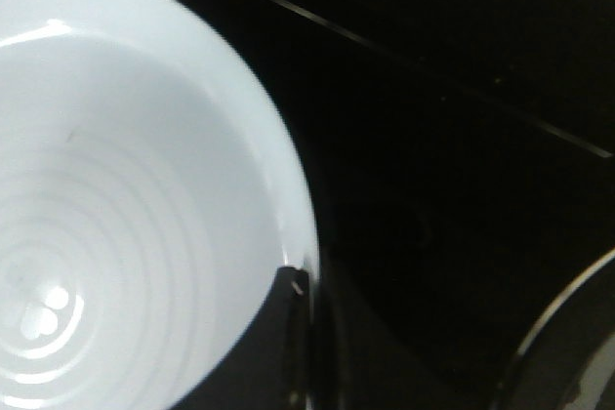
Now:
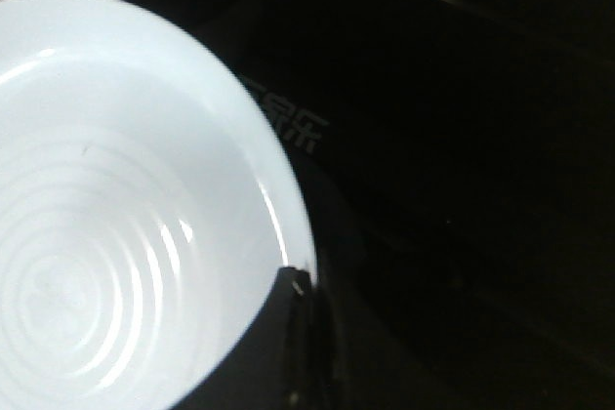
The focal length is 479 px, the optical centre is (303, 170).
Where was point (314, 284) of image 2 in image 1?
on the gripper
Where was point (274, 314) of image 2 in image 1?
on the gripper
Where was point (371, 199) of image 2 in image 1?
out of view
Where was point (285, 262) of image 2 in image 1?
moved
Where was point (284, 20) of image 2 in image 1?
out of view
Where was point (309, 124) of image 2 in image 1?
out of view
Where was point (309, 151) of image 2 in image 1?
out of view
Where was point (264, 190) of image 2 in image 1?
moved
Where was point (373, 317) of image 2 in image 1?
on the gripper
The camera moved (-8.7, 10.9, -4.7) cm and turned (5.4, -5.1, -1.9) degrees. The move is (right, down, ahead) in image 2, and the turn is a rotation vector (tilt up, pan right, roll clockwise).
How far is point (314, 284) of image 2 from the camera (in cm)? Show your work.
Same point in image 1: it moves with the camera, so can't triangulate
Depth ≈ 10.2 cm
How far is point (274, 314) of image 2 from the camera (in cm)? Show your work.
Same point in image 1: it moves with the camera, so can't triangulate
Depth ≈ 8.9 cm
